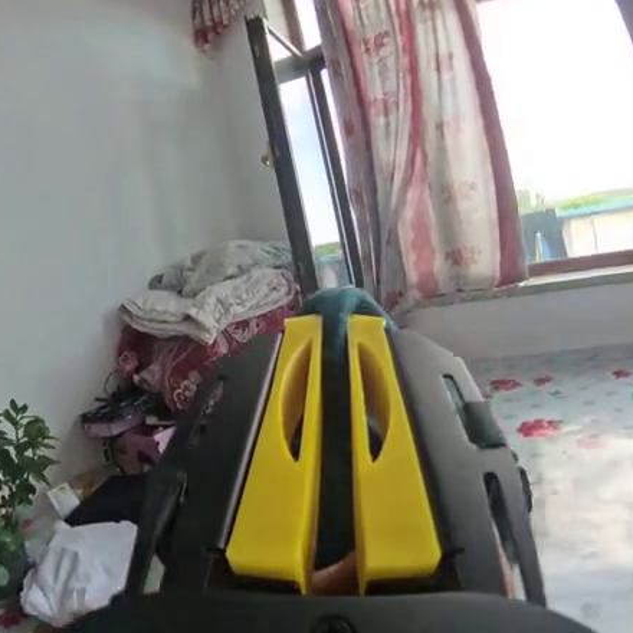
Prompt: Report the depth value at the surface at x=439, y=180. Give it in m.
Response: Somewhere near 2.031 m.

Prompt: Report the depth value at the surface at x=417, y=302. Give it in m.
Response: Somewhere near 2.147 m.

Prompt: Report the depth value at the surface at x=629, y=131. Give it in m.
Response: Somewhere near 1.693 m.

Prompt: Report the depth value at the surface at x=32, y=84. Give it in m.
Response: Somewhere near 1.457 m.

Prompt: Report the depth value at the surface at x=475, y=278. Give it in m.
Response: Somewhere near 2.041 m.

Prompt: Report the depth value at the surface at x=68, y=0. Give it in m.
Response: Somewhere near 1.562 m.

